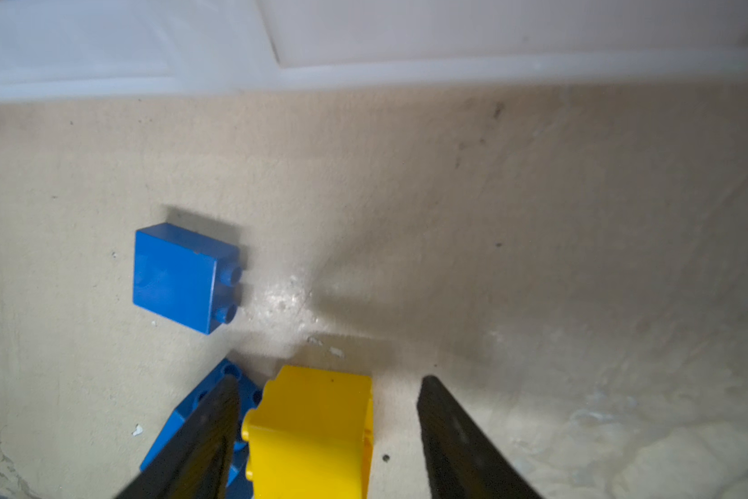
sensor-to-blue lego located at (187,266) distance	12.0cm
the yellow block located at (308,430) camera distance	10.1cm
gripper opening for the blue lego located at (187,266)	4.3cm
